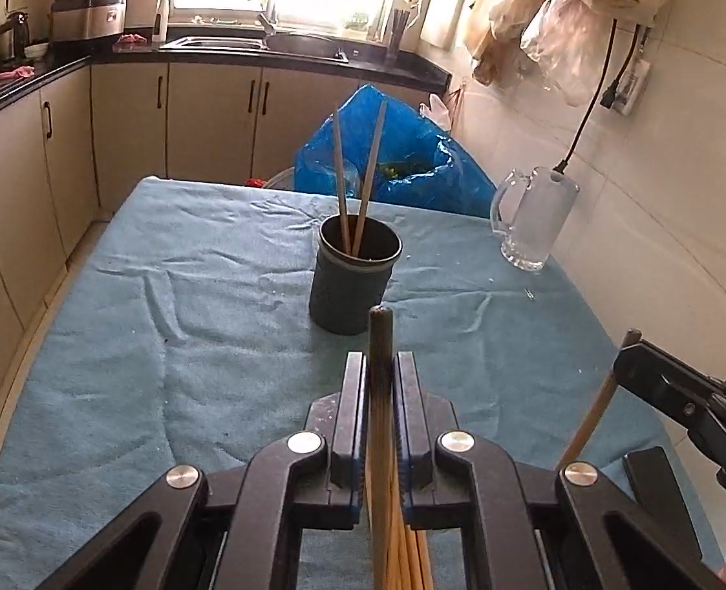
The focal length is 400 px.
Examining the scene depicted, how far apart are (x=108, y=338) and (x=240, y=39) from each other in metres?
1.678

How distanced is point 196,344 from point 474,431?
278 mm

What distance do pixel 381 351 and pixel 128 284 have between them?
381 millimetres

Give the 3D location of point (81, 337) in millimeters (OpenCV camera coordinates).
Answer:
(-278, 48, 320)

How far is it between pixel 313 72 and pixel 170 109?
573 millimetres

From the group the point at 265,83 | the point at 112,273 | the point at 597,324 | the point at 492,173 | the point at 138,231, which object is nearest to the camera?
the point at 112,273

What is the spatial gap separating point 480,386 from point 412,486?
1.148 feet

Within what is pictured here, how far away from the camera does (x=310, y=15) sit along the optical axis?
5.293 ft

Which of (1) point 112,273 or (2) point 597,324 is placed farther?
(2) point 597,324

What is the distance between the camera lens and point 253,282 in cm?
44.3

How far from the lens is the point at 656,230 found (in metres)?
0.523

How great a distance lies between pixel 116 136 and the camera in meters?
1.299

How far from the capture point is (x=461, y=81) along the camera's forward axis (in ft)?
4.102

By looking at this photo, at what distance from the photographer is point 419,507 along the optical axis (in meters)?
0.068

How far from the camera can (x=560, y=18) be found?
56.6cm

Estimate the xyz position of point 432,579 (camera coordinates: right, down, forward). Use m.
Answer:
(0.047, 0.210, 0.233)

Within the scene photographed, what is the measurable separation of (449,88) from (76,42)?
1495mm

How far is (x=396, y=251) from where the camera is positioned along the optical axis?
38.1cm

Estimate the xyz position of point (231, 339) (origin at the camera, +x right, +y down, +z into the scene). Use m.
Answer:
(-0.130, 0.045, 0.375)

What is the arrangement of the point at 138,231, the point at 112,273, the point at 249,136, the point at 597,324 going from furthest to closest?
1. the point at 249,136
2. the point at 597,324
3. the point at 138,231
4. the point at 112,273

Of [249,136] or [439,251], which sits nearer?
[439,251]

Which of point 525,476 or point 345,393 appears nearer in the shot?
point 525,476

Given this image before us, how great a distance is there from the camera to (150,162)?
1.412 m
